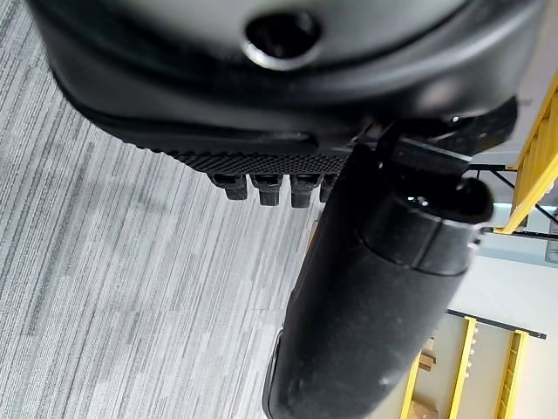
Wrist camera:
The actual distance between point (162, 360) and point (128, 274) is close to 0.33 m.
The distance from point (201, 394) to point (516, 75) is 1.23 m.
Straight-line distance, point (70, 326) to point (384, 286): 0.76 m.
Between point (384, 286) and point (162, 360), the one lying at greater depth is point (162, 360).
